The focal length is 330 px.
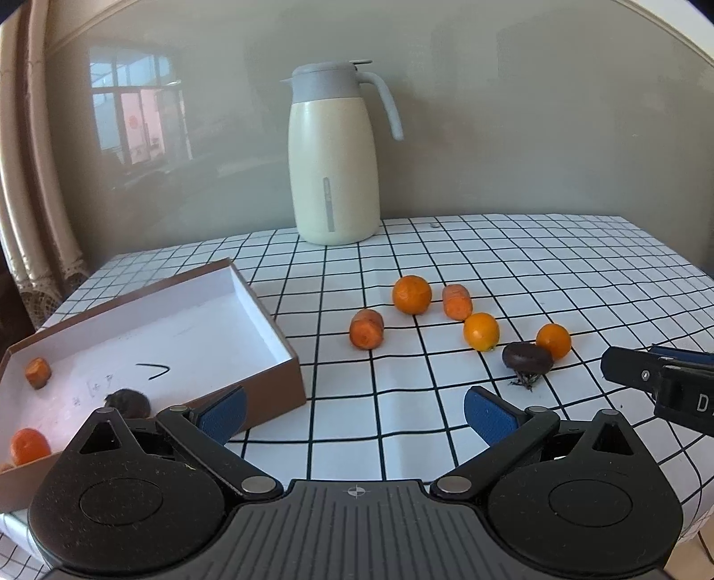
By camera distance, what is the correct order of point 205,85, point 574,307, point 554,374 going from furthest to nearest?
1. point 205,85
2. point 574,307
3. point 554,374

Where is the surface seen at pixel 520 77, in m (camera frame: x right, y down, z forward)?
(0.294, -0.414, 0.438)

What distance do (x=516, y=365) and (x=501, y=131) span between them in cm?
46.8

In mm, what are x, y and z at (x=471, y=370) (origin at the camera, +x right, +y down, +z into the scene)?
(92, 50, 254)

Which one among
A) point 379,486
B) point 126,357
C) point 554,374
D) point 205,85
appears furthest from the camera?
point 205,85

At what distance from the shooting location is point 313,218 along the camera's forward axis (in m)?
0.456

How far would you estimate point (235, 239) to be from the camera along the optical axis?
54.2 centimetres

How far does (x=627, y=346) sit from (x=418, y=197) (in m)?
0.422

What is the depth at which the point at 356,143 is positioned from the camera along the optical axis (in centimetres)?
41.3

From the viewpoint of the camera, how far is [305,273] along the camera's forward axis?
1.359 feet

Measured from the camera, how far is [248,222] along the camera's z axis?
22.47 inches

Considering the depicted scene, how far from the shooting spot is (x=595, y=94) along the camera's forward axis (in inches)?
17.15

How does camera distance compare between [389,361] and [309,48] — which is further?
[309,48]

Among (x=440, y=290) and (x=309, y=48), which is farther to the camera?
(x=309, y=48)

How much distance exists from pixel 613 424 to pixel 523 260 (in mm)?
381

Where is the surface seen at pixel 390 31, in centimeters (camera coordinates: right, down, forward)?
(5.6, -45.2, 40.5)

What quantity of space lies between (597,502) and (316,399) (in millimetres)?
215

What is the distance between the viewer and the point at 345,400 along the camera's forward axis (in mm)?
240

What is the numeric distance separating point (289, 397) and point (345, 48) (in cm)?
52.2

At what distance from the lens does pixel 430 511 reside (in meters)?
0.053

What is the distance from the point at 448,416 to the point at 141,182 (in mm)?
642

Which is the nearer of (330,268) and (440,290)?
(440,290)

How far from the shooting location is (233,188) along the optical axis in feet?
1.758
